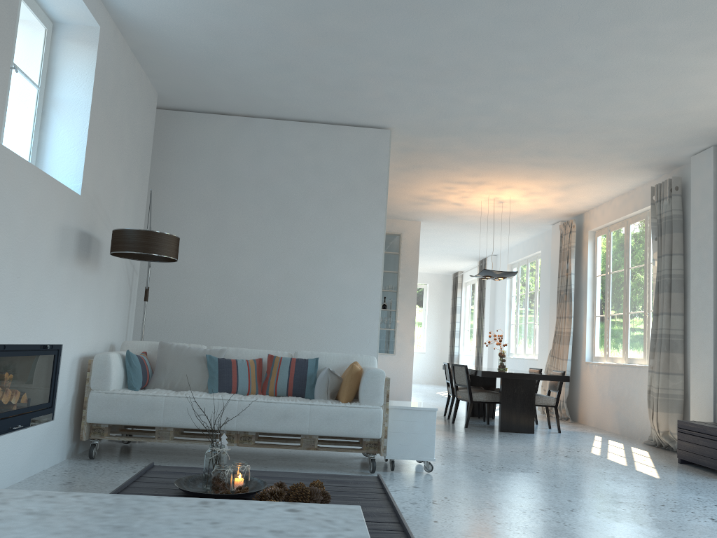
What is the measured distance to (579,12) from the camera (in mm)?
4157

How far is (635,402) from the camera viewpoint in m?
7.82

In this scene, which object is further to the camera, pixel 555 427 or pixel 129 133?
pixel 555 427

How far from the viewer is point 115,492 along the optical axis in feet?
8.97

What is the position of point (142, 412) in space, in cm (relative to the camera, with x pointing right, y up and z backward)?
(-153, -96, -440)

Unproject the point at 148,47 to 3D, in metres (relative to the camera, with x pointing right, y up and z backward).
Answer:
(-1.72, 1.87, -5.08)

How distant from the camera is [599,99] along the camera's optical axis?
18.1ft

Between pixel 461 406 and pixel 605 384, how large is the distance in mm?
2914

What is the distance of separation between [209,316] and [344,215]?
169 cm

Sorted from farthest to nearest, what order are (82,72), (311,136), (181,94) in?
1. (311,136)
2. (181,94)
3. (82,72)

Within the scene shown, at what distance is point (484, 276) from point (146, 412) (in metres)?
5.69

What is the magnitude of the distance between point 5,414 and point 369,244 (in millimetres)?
3747

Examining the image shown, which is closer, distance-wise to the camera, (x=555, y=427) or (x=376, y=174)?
(x=376, y=174)

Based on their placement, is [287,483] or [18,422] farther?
[18,422]

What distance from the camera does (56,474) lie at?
3.90 metres

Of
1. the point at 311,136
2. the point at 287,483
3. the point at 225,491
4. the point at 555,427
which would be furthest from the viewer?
the point at 555,427

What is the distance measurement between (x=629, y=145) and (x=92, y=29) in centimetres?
526

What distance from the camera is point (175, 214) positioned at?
626 centimetres

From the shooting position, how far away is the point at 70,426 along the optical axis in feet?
14.4

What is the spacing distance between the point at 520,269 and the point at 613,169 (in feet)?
18.2

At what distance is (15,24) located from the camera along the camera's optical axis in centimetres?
323

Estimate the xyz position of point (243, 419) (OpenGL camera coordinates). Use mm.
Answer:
(-825, -1020, -4448)

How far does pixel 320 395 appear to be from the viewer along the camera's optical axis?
15.8 feet
